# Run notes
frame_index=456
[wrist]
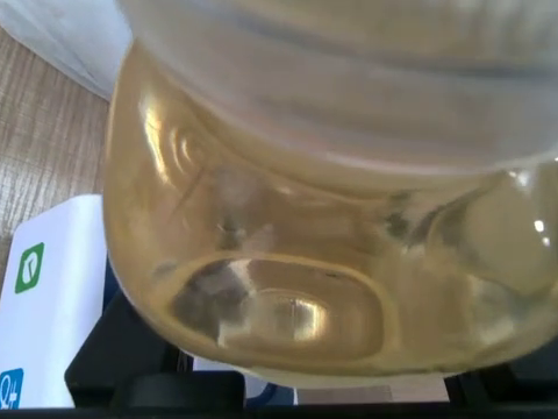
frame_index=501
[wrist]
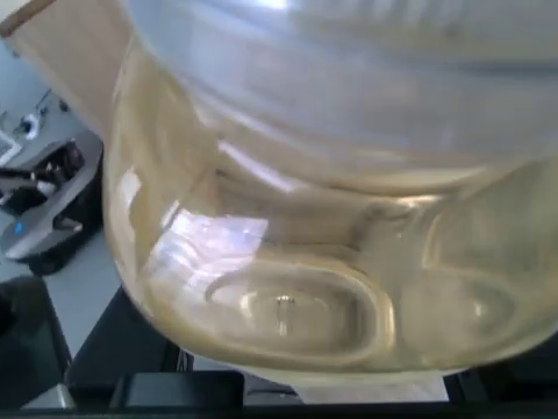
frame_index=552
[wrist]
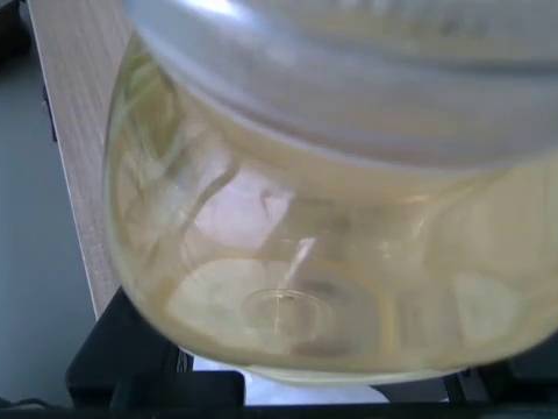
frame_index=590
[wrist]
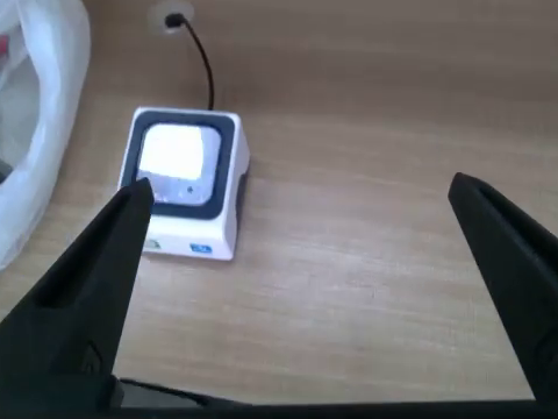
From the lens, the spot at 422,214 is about 37.2 centimetres away.
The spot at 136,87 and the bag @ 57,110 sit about 11.0 centimetres from each other.
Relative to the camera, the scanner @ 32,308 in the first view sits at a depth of 14.0 centimetres.
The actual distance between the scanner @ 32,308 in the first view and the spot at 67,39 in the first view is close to 14.0 centimetres.
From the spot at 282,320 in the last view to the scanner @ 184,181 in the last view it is 14.4 centimetres.
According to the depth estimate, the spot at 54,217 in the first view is 15.3 centimetres from the camera.
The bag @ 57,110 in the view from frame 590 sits 34.7 centimetres from the camera.
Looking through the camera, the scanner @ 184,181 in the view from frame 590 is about 31.0 centimetres away.
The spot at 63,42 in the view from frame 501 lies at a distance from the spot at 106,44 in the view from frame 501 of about 6.1 centimetres.
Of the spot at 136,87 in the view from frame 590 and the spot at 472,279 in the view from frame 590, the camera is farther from the spot at 136,87 in the view from frame 590.
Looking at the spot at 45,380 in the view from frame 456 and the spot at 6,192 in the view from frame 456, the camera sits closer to the spot at 45,380 in the view from frame 456.
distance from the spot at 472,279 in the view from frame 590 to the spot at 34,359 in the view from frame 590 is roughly 35.6 centimetres
